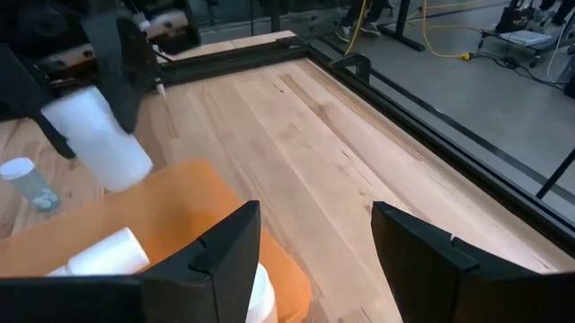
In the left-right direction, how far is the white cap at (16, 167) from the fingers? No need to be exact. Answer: left 29 cm
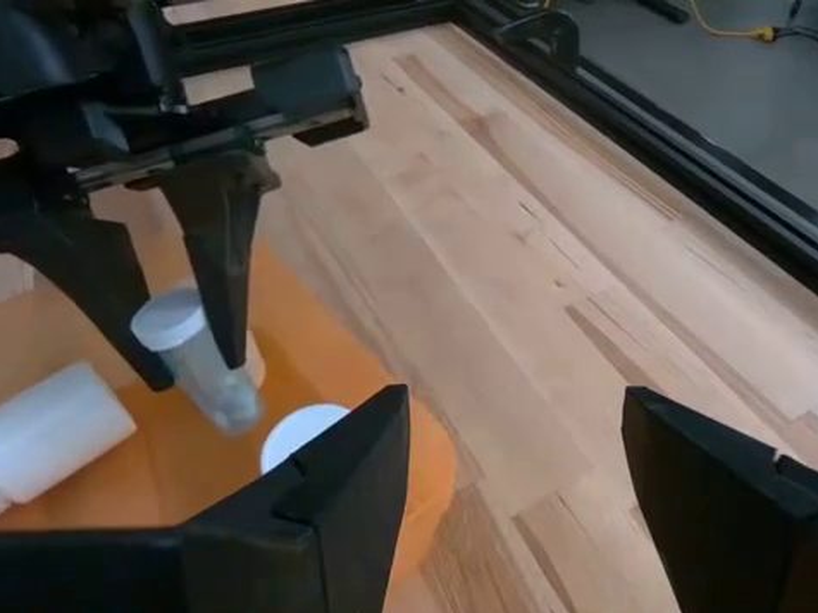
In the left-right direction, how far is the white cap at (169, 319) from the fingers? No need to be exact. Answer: left 12 cm
